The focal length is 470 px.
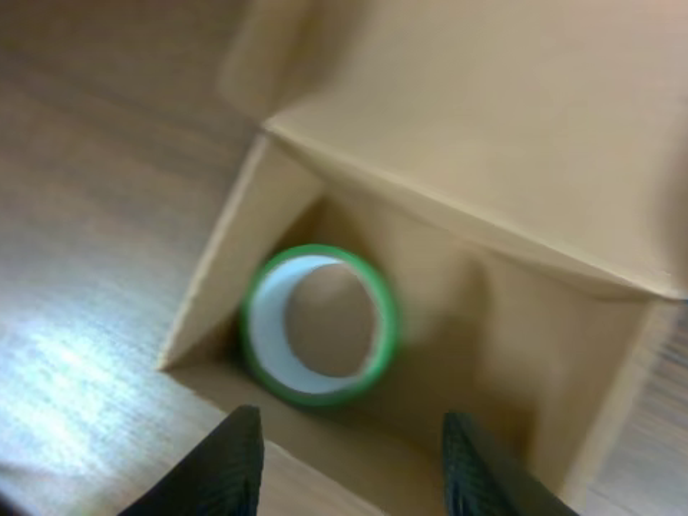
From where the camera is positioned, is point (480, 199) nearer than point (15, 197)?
Yes

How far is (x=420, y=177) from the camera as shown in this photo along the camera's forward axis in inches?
8.02

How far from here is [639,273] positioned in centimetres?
17.7

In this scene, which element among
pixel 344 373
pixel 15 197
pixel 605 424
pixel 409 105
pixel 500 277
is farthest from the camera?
pixel 15 197

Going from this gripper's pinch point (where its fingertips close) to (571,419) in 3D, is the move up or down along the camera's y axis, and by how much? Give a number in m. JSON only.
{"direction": "down", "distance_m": 0.042}

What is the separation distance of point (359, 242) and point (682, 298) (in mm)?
185

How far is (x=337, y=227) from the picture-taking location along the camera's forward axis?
317 mm

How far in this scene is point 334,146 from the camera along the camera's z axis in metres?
0.215

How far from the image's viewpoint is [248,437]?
0.084m

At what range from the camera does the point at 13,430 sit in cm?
38.2

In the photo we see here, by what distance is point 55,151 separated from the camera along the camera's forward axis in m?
0.388

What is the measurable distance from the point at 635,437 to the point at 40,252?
1.471ft

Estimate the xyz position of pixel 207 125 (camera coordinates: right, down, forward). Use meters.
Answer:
(-0.102, -0.100, 0.350)

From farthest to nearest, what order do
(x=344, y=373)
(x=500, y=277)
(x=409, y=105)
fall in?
(x=344, y=373) > (x=500, y=277) > (x=409, y=105)

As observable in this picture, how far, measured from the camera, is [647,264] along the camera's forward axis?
0.579 feet

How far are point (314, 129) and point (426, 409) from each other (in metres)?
0.186

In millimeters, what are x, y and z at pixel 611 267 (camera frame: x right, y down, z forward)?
(106, 4, 180)

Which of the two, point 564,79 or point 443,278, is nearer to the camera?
point 564,79

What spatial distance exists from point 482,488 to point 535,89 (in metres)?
0.173

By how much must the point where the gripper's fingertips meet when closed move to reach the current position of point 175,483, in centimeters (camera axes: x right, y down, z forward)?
(-2.4, -0.4, -3.2)

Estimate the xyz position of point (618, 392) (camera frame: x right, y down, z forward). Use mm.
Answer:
(107, 52, 177)

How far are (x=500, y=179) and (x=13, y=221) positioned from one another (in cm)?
40.0

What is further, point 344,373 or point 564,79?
point 344,373

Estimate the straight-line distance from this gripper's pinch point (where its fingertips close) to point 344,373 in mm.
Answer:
219

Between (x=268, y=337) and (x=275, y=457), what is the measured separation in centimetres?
9.1

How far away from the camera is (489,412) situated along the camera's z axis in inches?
11.17

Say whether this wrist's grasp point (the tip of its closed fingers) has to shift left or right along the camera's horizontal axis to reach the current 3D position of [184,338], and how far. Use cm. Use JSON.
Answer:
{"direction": "left", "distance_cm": 8.2}
